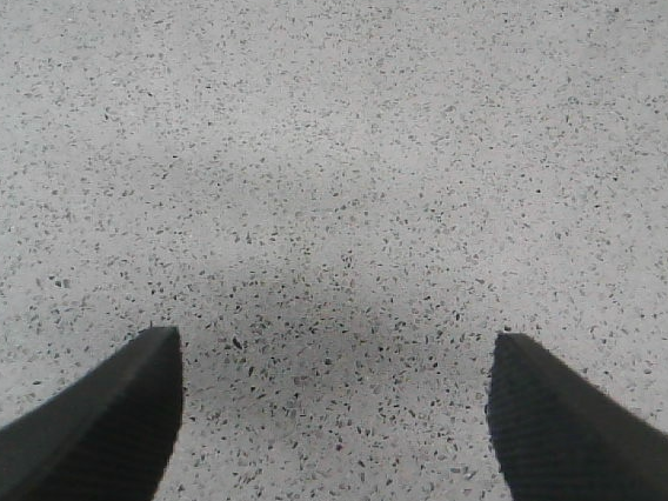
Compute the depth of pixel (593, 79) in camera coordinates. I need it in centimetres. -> 31.9 centimetres
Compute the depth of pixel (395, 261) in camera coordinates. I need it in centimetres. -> 27.0 centimetres
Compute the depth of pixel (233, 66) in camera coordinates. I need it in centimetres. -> 31.9 centimetres
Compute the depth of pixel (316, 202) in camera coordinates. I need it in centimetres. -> 28.3 centimetres
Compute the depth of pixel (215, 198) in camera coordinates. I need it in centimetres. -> 28.3 centimetres
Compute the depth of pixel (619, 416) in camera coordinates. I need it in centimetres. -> 8.4 centimetres
